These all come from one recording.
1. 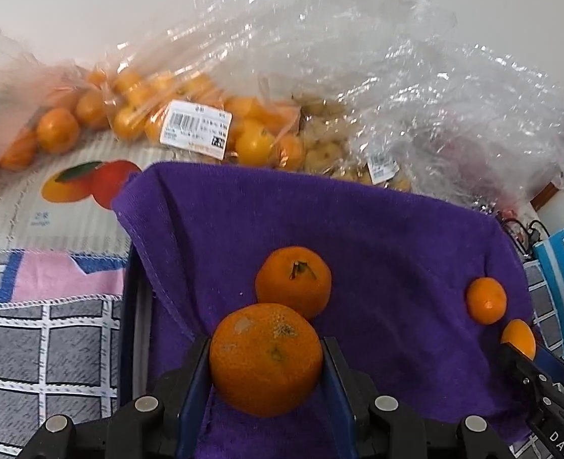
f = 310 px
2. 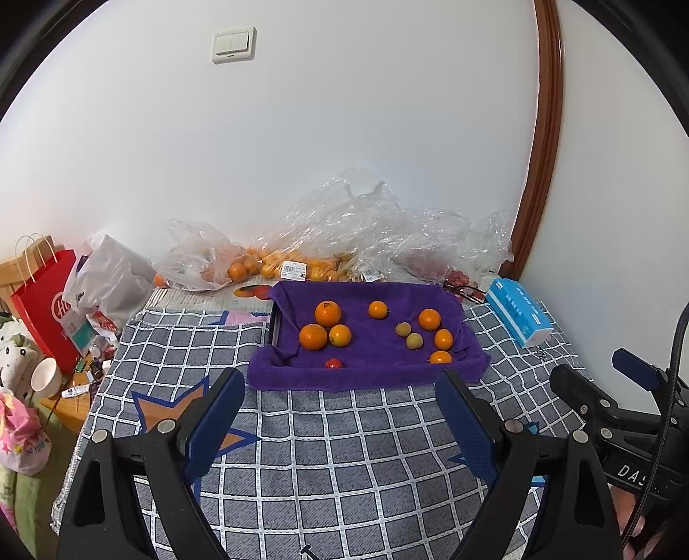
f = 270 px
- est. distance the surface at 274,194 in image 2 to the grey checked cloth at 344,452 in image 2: 19.9 inches
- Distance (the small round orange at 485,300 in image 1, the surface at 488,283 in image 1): 0.6 inches
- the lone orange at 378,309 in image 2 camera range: 18.0 inches
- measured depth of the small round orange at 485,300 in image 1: 8.4 inches
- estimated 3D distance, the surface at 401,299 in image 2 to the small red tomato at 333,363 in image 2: 8.3 inches
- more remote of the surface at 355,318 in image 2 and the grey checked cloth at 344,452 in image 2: The surface at 355,318 in image 2
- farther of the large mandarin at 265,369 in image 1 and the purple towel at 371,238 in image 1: The purple towel
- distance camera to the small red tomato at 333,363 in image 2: 14.0 inches
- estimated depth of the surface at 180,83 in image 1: 8.6 inches
